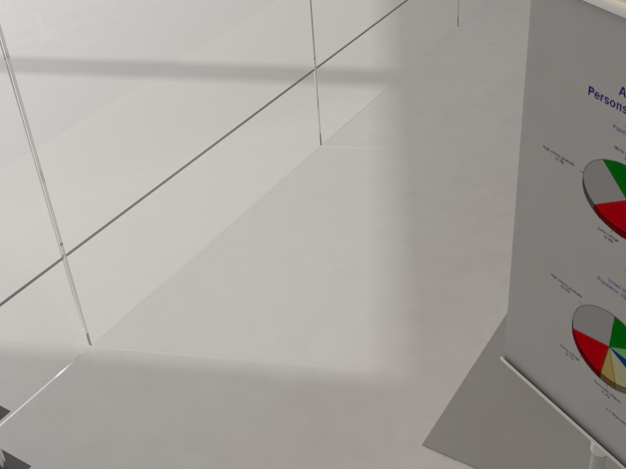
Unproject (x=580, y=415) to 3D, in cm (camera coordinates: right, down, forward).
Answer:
(64, 43, 209)

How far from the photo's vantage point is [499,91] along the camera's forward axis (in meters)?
5.58

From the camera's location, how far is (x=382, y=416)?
3524 millimetres

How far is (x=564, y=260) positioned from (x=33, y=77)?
2140mm

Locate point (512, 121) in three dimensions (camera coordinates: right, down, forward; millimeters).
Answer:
(1208, -680, 5258)

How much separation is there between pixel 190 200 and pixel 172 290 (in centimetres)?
43

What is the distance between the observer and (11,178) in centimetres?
330

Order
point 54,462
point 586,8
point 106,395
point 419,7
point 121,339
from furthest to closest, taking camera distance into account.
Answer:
point 419,7, point 121,339, point 106,395, point 54,462, point 586,8

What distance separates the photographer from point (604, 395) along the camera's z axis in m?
1.98

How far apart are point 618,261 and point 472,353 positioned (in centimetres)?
204

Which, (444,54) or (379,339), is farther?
(444,54)

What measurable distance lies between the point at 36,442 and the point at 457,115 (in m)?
3.08

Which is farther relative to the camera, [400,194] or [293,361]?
[400,194]

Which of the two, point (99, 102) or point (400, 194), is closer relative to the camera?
point (99, 102)

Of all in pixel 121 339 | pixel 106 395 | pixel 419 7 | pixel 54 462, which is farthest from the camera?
pixel 419 7

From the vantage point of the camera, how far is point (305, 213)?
4.65 meters

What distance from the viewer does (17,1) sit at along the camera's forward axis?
308 centimetres

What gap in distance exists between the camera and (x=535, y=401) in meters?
3.52

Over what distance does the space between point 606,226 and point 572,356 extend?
0.40m

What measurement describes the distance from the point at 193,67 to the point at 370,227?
4.00ft

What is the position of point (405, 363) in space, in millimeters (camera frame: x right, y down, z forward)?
(389, 544, 3740)

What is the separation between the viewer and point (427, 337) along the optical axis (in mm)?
3857

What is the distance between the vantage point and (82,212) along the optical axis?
366 cm
